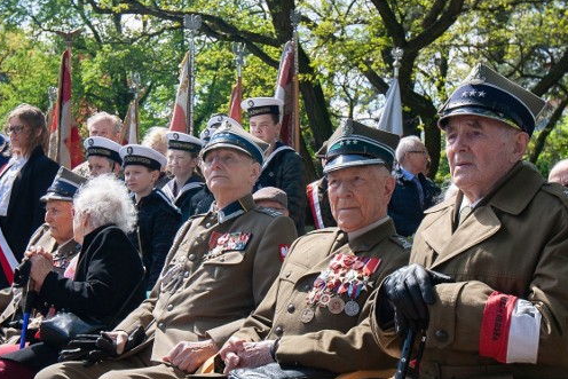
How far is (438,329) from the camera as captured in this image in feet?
9.34

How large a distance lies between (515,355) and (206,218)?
2034 mm

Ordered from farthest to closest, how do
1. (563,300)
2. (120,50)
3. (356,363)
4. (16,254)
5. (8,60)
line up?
(8,60) > (120,50) > (16,254) > (356,363) > (563,300)

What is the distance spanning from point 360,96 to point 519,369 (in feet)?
58.9

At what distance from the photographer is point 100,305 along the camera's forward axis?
4.47 meters

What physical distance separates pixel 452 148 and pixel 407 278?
0.52m

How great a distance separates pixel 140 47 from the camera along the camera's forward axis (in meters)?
27.4

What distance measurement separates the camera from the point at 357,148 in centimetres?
371

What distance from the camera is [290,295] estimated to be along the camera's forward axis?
147 inches

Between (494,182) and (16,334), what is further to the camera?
(16,334)

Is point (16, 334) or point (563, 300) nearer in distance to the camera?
point (563, 300)

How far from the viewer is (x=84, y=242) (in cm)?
470

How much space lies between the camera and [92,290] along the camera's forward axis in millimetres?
4457

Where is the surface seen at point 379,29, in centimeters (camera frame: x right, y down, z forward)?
(134, -225, 1416)

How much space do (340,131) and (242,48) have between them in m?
6.53

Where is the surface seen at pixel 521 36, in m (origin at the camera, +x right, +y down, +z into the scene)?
(4.36, -2.81, 18.55)

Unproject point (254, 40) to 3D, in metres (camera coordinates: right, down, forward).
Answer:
(-0.47, -2.37, 15.99)

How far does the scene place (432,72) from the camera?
19269mm

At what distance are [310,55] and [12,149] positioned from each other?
9.28 metres

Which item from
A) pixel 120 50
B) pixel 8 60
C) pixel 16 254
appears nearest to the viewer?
pixel 16 254

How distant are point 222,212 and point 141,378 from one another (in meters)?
0.89

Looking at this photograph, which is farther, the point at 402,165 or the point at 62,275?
the point at 402,165

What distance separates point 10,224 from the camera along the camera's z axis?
6574mm
